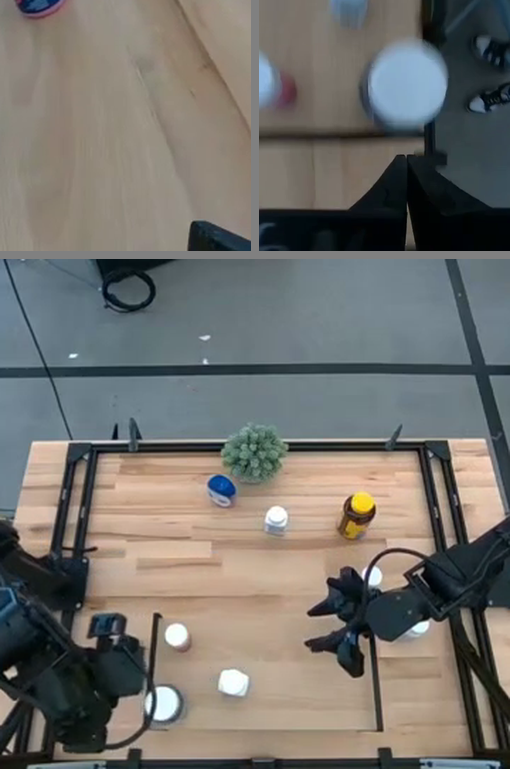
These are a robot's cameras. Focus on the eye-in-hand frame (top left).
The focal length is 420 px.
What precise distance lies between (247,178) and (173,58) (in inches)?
6.07

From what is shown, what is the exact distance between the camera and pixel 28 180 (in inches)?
8.69

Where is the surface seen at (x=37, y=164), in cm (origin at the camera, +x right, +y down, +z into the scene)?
(-4.9, 2.2, 22.5)

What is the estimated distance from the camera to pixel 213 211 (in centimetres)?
34.7

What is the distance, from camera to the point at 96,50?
0.268m

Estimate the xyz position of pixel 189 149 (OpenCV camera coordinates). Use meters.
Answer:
(0.054, 0.022, 0.385)

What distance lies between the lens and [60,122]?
0.240m

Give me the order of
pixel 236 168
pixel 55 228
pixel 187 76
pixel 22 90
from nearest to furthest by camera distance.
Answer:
pixel 55 228 < pixel 22 90 < pixel 236 168 < pixel 187 76

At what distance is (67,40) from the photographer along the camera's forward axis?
10.99 inches

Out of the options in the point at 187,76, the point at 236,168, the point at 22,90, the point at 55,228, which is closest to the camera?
the point at 55,228

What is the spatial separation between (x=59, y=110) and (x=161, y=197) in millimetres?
84

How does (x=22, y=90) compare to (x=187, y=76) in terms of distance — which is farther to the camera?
(x=187, y=76)

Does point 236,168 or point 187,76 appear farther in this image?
point 187,76

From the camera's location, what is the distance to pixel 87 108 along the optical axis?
0.242 meters

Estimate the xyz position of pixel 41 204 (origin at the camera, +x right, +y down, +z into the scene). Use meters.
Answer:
(-0.044, 0.041, 0.210)

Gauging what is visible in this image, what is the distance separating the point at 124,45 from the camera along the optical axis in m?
0.264

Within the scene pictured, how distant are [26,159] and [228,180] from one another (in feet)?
0.638

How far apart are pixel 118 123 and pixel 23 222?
0.243ft

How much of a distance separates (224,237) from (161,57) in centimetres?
37.1

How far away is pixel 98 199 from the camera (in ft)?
0.677

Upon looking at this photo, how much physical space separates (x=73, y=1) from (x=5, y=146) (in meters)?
0.122

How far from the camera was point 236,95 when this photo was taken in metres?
0.409
